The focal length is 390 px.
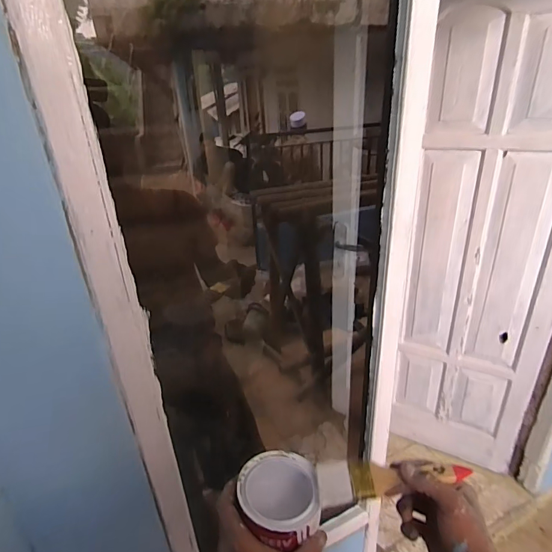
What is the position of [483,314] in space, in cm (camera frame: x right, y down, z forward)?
(73.9, 13.6, 137.7)

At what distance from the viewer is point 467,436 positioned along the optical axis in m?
1.657

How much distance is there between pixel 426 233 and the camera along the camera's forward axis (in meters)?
1.361

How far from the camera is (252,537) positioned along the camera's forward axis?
17.22 inches

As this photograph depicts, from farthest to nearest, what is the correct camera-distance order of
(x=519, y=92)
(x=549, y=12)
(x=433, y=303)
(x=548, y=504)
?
(x=548, y=504), (x=433, y=303), (x=519, y=92), (x=549, y=12)

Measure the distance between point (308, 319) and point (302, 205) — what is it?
654mm

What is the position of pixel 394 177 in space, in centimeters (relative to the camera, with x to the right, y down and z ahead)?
(19.3, -16.0, 62.7)

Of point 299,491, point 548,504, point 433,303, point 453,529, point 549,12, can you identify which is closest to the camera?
point 453,529

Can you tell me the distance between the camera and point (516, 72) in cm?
104.4

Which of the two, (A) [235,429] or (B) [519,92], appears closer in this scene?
(B) [519,92]

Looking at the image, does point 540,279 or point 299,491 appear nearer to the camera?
point 299,491

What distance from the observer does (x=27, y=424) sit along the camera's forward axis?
1.904 ft

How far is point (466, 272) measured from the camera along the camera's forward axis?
52.94 inches

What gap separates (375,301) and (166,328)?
1.568 meters

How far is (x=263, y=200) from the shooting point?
1.872 m

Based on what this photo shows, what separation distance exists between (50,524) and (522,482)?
5.663ft

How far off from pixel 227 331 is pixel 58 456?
161.3cm

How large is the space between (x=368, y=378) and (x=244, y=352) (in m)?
1.446

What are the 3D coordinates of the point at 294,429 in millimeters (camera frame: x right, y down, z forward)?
(103, 834, 2107)

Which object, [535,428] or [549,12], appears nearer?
[549,12]

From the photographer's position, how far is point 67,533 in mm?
653

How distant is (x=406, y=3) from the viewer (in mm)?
524

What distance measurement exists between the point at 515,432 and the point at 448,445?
0.300 meters
